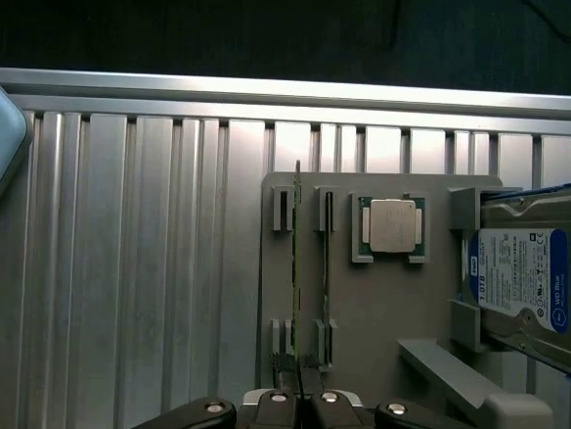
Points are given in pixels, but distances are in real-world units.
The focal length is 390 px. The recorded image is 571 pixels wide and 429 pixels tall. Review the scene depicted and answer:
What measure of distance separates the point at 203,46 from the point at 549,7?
1139mm

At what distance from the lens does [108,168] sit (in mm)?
326

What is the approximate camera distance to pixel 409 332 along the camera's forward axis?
1.071ft

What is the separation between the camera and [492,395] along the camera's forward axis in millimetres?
201

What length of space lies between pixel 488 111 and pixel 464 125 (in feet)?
0.09

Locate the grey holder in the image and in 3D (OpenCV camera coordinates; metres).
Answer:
(386, 313), at (0.085, 0.084, 0.326)

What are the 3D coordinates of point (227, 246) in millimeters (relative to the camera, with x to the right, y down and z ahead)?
(-50, 27, 328)

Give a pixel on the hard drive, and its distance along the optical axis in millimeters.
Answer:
(522, 280), 249 millimeters

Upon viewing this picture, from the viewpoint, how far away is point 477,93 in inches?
13.70

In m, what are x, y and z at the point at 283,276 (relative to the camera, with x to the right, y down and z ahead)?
(-0.002, 0.052, 0.324)

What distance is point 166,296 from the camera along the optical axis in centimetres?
32.4

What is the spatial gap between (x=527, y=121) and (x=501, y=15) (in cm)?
119.0

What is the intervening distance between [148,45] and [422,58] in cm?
86.4

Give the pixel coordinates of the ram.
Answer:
(298,265)

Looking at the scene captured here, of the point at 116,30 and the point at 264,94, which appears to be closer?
the point at 264,94

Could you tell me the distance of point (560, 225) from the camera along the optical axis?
21.9cm

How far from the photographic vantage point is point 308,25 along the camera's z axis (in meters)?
1.22

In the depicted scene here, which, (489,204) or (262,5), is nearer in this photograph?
(489,204)

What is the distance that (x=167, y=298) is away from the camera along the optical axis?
324 millimetres

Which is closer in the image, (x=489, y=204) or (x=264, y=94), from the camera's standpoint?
(x=489, y=204)
